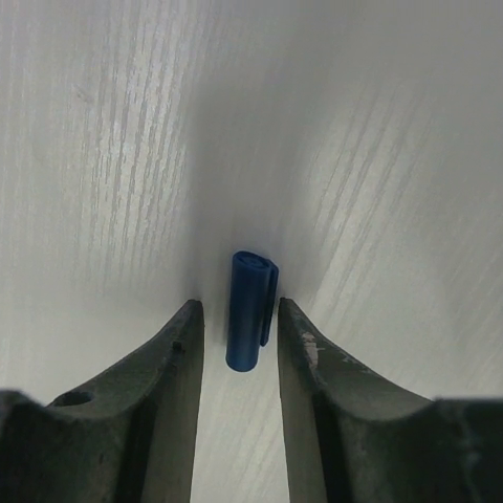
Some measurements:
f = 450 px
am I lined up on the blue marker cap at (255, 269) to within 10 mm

no

